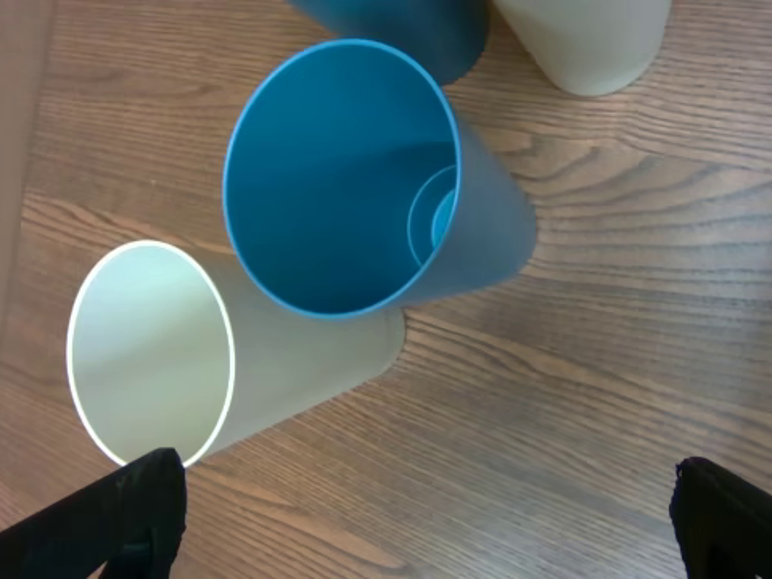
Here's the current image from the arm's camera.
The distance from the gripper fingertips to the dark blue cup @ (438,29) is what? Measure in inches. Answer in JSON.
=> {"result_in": 9.7}
